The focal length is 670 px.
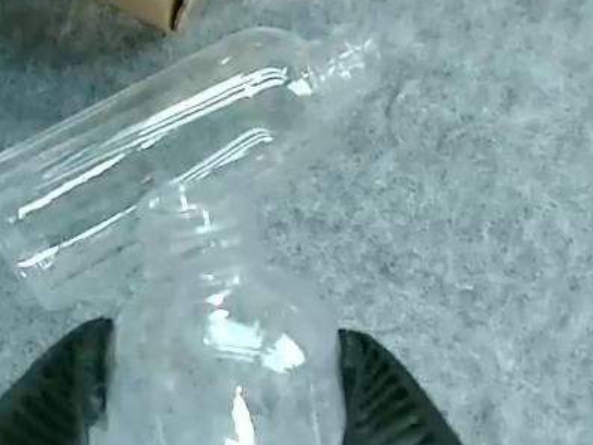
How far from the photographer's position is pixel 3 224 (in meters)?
0.186

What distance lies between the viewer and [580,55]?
22.4 centimetres

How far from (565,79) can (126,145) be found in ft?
0.460

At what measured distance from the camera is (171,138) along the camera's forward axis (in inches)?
7.69

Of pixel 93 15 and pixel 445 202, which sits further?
pixel 445 202

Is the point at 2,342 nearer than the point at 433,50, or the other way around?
the point at 2,342

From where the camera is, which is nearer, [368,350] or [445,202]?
[368,350]

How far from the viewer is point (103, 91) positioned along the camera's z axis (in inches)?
7.56

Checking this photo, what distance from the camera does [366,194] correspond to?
8.25 inches

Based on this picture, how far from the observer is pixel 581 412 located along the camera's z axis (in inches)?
8.89

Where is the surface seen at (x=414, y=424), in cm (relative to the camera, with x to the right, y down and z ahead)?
(1.7, 3.0, 10.1)

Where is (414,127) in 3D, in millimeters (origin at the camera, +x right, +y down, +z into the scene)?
(36, -29, 212)

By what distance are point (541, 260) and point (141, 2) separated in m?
0.145

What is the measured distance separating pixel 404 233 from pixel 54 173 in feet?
0.350

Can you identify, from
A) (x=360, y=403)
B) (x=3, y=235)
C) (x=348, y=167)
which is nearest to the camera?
(x=360, y=403)

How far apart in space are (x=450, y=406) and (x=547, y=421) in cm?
3.3

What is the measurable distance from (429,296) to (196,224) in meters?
0.077

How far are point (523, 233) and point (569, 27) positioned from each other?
6.8 cm

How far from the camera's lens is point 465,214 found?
8.51 inches

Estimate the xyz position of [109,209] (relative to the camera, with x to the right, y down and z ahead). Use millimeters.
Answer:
(-54, -4, 193)

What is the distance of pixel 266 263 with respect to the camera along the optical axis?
0.658 ft

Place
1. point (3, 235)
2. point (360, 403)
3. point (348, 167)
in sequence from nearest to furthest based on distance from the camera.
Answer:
point (360, 403) → point (3, 235) → point (348, 167)

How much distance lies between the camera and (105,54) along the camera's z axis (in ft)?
0.631
